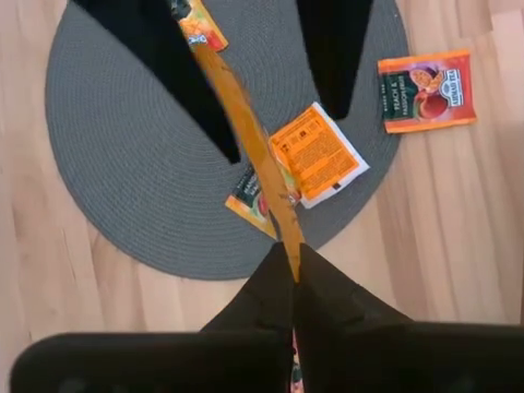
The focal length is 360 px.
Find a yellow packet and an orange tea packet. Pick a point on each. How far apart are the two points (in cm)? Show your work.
Yellow packet: pixel (310, 145), depth ~ 32.4 cm
Orange tea packet: pixel (425, 81), depth ~ 30.6 cm
Difference in the image plane ~ 11.1 cm
Depth difference = 32.4 - 30.6 = 1.8 cm
Straight-line distance = sqrt(difference in the image plane**2 + depth difference**2) = sqrt(11.1**2 + 1.8**2) = 11.2 cm
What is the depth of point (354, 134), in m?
0.321
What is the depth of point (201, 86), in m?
0.090
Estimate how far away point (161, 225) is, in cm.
35.8
